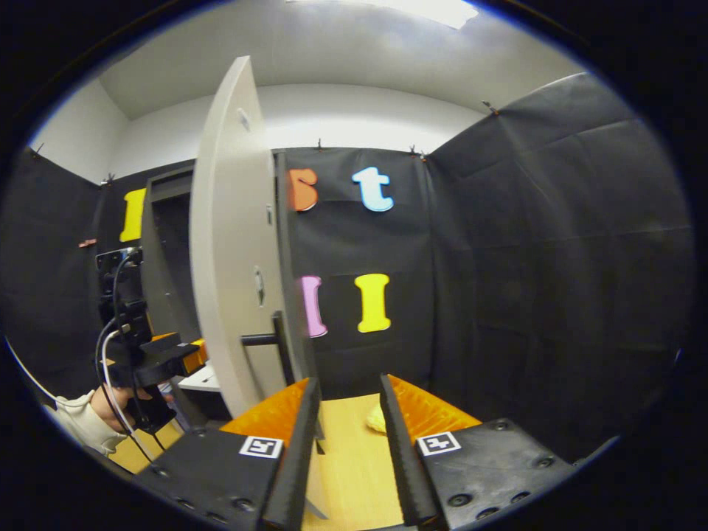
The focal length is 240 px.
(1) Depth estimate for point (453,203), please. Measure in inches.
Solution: 36.2
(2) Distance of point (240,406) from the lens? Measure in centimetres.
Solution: 12.5
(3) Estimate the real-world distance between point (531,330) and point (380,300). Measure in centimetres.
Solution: 67.5
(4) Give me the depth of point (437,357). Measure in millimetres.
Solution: 1064
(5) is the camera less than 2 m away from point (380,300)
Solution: Yes.
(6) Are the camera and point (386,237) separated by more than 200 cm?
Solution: No.
